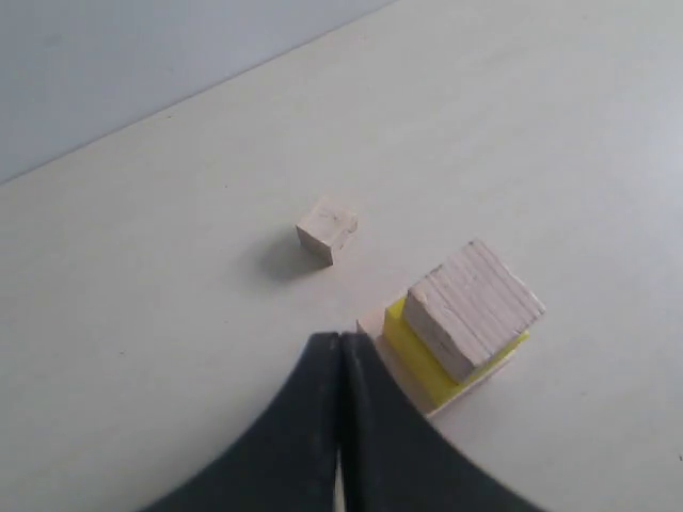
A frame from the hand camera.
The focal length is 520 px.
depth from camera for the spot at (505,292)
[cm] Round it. 27 centimeters
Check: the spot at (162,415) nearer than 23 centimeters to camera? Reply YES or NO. NO
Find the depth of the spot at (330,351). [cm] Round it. 10 centimeters
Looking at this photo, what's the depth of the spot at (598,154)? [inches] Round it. 21 inches
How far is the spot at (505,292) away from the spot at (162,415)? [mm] 303 millimeters
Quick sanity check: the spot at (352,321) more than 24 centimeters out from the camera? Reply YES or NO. YES
